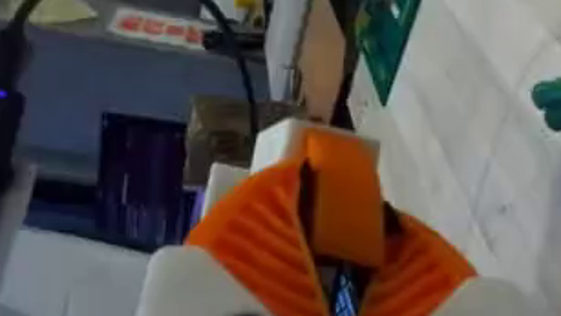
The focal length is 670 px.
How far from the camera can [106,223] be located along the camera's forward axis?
2156 mm

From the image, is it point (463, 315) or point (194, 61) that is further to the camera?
point (194, 61)

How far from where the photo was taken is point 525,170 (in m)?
0.40

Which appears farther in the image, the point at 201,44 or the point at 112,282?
the point at 201,44

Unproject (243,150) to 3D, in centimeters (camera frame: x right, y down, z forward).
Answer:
(-7.7, -1.6, 145.6)

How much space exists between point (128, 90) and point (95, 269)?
288.9 cm

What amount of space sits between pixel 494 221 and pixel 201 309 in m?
0.32

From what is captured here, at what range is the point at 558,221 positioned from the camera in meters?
0.35

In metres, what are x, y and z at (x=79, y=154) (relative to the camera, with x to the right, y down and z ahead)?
(-0.881, -0.016, 3.023)

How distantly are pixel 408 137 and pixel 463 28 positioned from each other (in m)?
0.13

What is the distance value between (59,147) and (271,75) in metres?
1.02

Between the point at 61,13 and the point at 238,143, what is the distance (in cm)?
208.3

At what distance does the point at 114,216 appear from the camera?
84.09 inches

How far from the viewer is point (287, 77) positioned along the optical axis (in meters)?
2.17

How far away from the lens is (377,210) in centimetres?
17.8

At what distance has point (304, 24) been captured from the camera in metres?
2.08

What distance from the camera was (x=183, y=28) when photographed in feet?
11.08

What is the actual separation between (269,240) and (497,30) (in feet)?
1.16

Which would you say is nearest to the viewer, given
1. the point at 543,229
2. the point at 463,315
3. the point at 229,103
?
the point at 463,315

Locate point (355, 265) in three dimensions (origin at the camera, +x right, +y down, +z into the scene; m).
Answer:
(0.019, 0.028, 0.171)

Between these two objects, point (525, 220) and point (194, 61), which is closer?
point (525, 220)

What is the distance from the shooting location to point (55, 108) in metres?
3.02

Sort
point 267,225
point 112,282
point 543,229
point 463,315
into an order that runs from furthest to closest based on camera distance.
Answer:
point 543,229 > point 112,282 > point 267,225 > point 463,315
